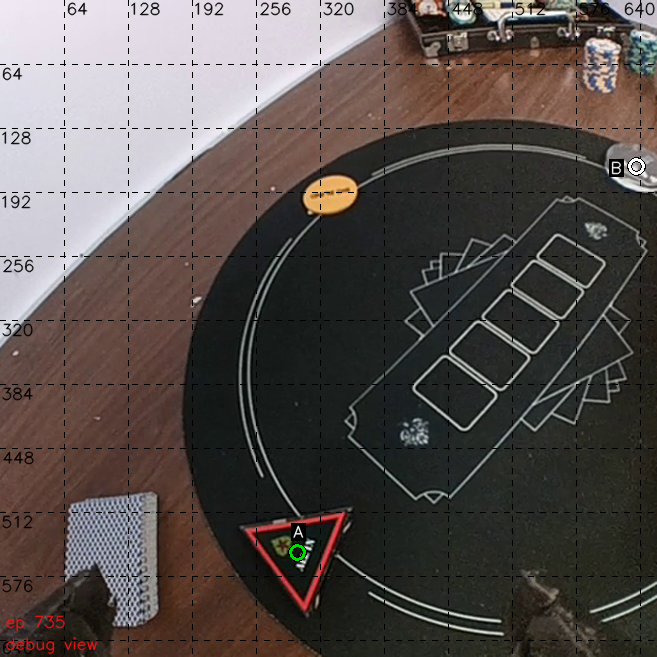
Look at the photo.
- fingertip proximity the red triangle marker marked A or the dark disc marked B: The red triangle marker
